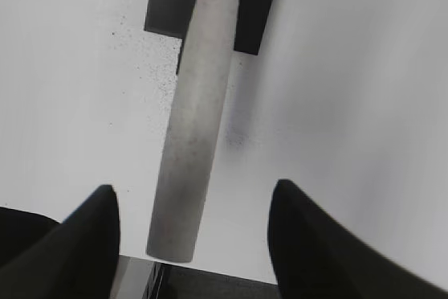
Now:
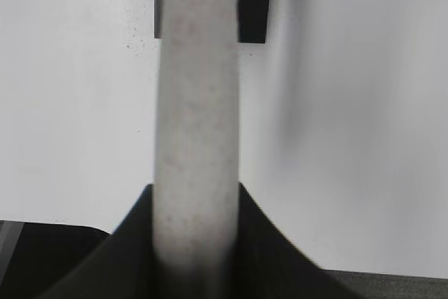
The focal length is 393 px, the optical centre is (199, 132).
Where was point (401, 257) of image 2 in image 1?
hidden
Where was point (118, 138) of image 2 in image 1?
[88, 129]
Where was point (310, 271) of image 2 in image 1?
on the gripper
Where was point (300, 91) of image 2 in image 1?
[285, 110]
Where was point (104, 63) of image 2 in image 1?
[84, 47]
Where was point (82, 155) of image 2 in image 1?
[45, 141]
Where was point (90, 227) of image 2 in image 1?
[43, 216]
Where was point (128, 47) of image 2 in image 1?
[113, 34]
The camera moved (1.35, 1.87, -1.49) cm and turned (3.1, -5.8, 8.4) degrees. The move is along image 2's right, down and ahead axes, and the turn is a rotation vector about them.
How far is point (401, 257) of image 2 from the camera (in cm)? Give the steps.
Match in image 1: hidden, so can't triangulate
Depth: about 33.7 cm
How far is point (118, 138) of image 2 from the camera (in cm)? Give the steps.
Match in image 1: (88, 129)
Lens distortion: small
Without the rotation = (88, 129) rotated by (-3.1, 5.8, -8.4) degrees = (132, 163)
Shift in y = 163 - 138 = 25 px
Pixels from centre = 163 - 132 = 31 px
Depth = (focal length * move down - pixels from centre * move ahead) / shift = (393 * 1.87 - 31 * (-1.49)) / 25 = (734.91 - (-46.19)) / 25 = 781.1 / 25 = 31.2 cm
